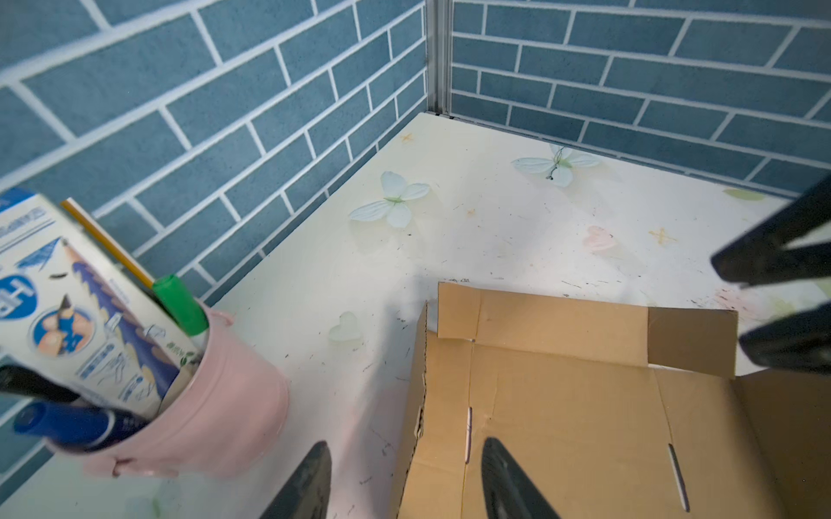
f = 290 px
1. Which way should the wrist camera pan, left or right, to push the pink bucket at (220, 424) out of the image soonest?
right
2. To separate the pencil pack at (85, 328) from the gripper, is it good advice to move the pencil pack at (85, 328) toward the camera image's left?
yes
